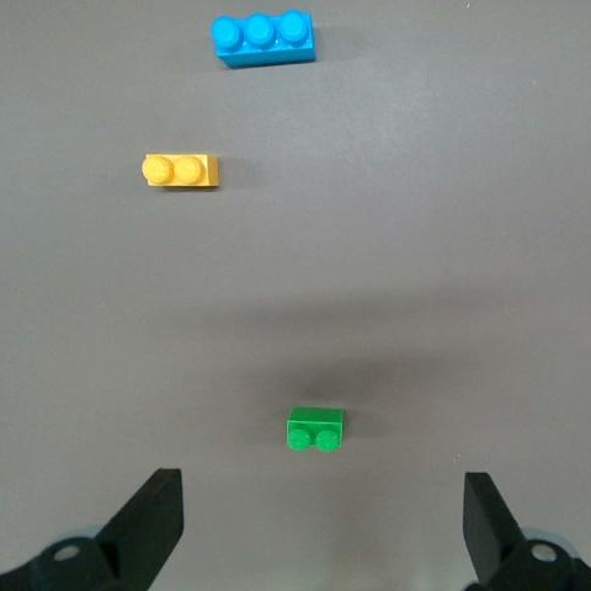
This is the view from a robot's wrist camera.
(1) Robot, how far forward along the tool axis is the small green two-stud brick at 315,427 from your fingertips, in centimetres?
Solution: 36.5
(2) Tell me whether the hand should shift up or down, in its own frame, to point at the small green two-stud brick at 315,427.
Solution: down
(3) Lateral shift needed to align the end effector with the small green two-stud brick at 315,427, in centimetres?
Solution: left 3.6
